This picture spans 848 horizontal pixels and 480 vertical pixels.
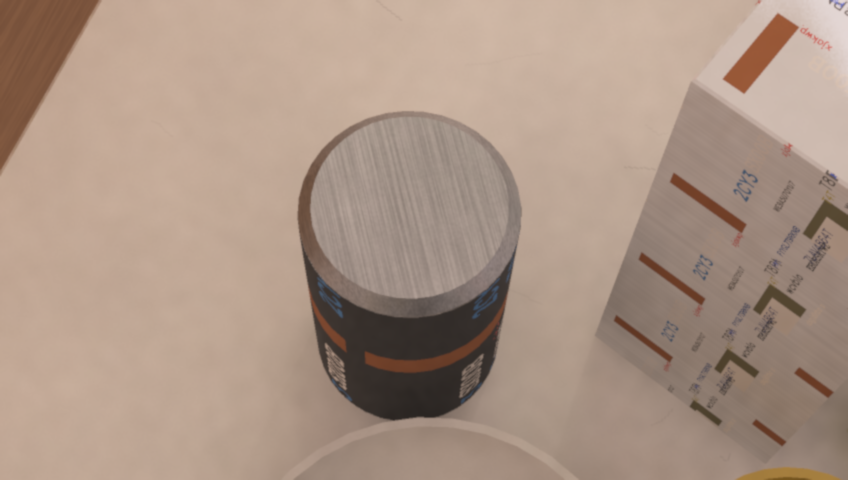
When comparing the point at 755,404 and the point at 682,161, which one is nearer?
the point at 682,161

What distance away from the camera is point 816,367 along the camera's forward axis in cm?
44.1

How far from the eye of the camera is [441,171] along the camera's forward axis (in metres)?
0.437

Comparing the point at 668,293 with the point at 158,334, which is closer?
the point at 668,293

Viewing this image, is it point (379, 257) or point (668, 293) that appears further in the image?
point (668, 293)

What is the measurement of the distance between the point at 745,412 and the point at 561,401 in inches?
2.68

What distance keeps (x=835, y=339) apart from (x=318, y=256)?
0.149m

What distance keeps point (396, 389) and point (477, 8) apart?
18.2cm

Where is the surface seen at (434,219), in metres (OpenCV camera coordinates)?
(0.003, -0.006, 0.432)

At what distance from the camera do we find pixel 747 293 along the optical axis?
434 millimetres

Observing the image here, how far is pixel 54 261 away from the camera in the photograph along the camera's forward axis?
0.555 meters

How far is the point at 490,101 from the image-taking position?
1.915 feet

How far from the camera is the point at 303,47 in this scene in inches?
23.29

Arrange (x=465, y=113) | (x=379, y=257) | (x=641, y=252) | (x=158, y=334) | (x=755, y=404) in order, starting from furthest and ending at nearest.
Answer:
(x=465, y=113)
(x=158, y=334)
(x=755, y=404)
(x=641, y=252)
(x=379, y=257)

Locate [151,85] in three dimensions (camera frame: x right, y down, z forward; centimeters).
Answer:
(-10.7, -6.1, 58.4)

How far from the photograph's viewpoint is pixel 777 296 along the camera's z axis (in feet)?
1.386

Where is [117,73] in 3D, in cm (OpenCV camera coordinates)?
(-12.1, -6.6, 58.6)

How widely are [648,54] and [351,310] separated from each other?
216 millimetres

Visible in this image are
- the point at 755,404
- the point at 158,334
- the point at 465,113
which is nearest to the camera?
the point at 755,404

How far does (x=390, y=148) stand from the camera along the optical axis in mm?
440

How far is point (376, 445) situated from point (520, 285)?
0.309 ft

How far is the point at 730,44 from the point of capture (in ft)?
1.207

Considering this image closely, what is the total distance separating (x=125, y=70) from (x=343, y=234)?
0.639 feet
